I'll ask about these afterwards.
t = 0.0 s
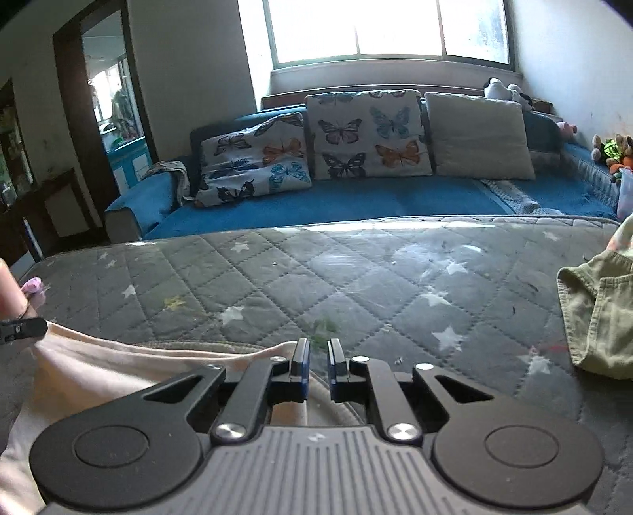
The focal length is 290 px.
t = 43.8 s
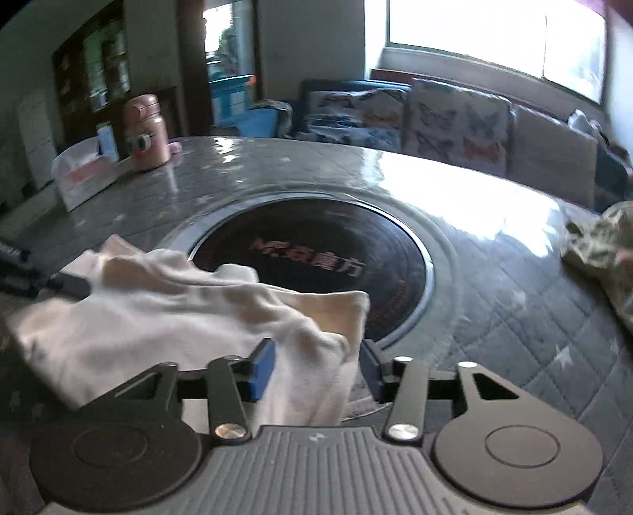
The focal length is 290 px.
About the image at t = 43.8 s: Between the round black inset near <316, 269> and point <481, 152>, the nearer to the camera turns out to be the round black inset near <316, 269>.
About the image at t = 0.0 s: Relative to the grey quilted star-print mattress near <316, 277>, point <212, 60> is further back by 1.071 m.
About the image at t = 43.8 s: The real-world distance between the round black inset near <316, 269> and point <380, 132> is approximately 1.502 m.
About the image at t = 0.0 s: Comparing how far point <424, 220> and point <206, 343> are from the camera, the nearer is point <206, 343>.
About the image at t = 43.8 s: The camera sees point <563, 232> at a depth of 0.311 m.
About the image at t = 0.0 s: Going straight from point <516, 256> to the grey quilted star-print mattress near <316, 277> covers 0.215 m.
